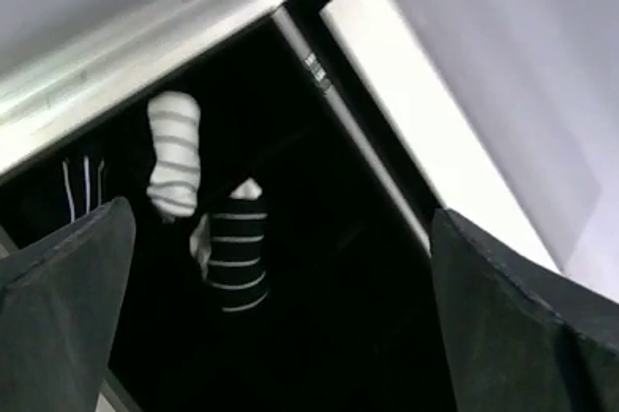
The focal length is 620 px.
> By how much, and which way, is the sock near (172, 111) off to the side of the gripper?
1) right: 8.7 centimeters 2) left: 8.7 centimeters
2
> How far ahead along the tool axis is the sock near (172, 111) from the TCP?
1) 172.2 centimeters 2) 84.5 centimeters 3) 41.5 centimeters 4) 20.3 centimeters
4
